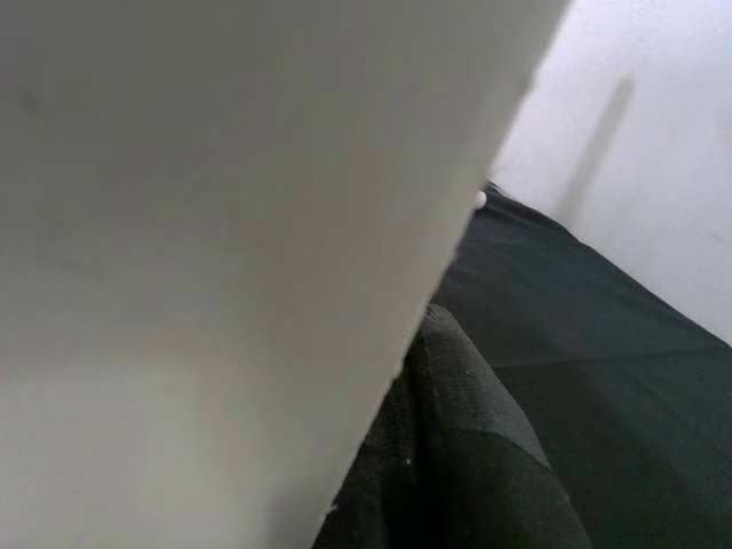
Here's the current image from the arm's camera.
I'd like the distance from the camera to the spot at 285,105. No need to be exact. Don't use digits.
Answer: four inches
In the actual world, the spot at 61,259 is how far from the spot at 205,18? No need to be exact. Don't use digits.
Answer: two inches
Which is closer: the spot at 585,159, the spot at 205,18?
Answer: the spot at 205,18
